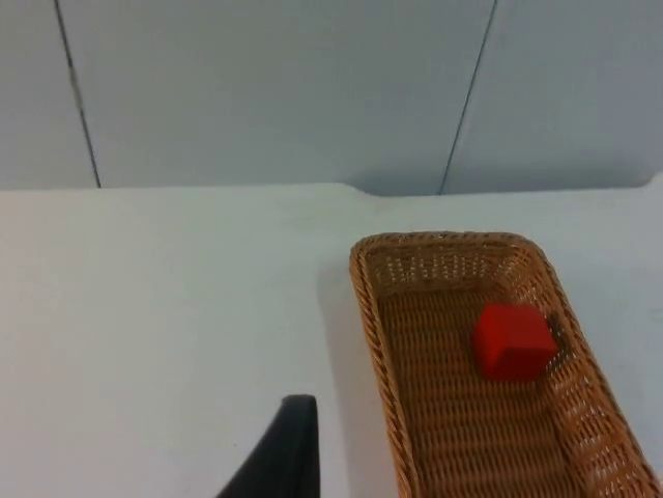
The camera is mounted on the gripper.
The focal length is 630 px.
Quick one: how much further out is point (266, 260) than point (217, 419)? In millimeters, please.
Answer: 127mm
